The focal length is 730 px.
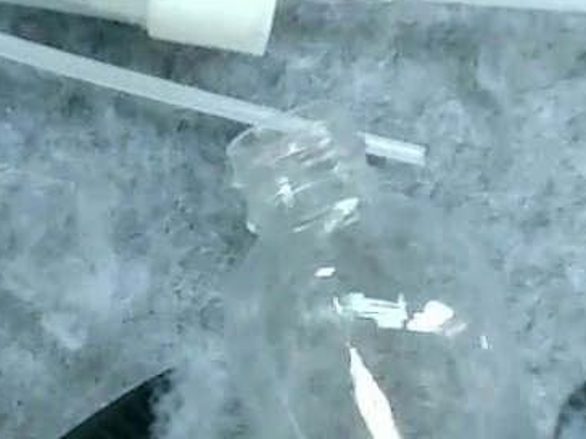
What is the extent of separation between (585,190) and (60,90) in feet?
0.298

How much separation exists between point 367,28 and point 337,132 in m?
0.017

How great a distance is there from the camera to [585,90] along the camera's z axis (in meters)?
0.130

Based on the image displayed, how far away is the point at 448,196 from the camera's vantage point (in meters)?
0.130

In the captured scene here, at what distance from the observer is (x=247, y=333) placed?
0.130 m

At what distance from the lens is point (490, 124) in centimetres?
12.8

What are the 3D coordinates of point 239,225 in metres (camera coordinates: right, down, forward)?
(-0.009, 0.001, 0.124)

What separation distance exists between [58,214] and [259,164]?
0.114ft

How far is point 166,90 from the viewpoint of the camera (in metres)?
0.117

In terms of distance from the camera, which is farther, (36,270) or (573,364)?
(573,364)

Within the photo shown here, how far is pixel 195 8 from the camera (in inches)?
3.84

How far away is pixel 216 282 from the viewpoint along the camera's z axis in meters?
0.126

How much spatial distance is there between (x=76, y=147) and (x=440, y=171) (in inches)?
2.41

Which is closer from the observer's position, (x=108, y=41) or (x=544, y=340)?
(x=108, y=41)

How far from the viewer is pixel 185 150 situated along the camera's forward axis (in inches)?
4.72

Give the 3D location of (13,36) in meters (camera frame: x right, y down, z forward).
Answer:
(-0.043, -0.028, 0.111)

